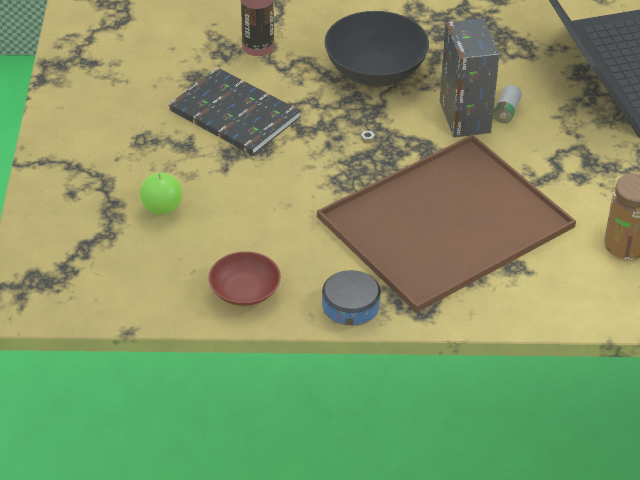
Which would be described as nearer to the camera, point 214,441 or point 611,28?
point 611,28

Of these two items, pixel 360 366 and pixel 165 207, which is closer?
pixel 165 207

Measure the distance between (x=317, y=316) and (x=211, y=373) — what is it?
107.7cm

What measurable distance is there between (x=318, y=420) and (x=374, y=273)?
948 millimetres

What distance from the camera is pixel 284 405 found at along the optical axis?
333.4 cm

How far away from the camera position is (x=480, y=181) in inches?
100.78

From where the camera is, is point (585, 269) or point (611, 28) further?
point (611, 28)

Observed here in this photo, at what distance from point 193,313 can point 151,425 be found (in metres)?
0.988

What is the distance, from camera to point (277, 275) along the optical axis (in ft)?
7.810

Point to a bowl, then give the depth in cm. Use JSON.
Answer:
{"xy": [244, 278], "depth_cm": 240.3}

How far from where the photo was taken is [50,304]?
236.8cm

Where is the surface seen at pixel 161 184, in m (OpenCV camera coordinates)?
(-0.241, -0.084, 2.467)

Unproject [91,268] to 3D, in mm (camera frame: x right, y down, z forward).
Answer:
(-341, 43, 2421)

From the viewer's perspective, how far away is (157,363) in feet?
11.198

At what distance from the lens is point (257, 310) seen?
2362mm

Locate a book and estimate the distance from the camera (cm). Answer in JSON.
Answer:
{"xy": [235, 111], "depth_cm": 266.2}

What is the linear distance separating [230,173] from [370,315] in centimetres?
38.5

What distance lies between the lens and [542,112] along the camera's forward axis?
8.814 ft

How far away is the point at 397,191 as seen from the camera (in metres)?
2.542
